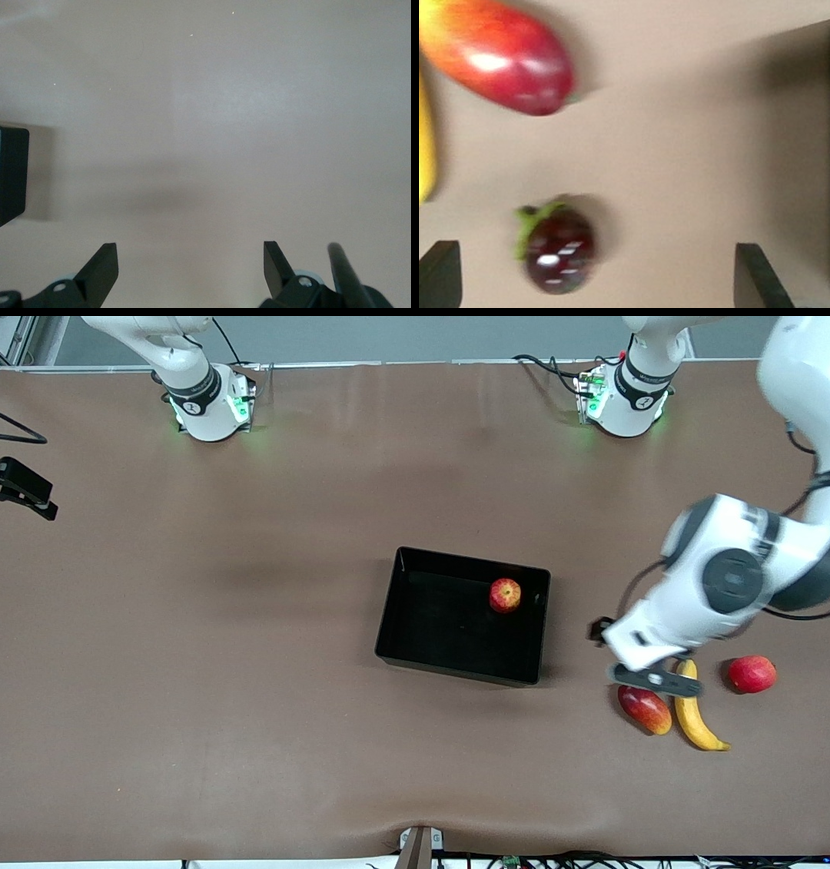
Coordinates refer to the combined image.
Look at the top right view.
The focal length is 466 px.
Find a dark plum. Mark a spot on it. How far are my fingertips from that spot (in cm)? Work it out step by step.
Where the fingertips would meet: at (597, 266), depth ≈ 16.4 cm
Dark plum: at (557, 247), depth ≈ 32.4 cm
Ahead = object depth − fingertip depth = 32.4 − 16.4 = 16.0 cm
Right of the fingertips ≈ -3.8 cm
Down from the fingertips ≈ 4.7 cm
Total distance = √(ahead² + right² + down²) = √(16.0² + (-3.8)² + 4.7²) = 17.1 cm
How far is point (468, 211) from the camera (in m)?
0.379
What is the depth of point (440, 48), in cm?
30.2
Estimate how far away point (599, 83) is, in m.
0.351
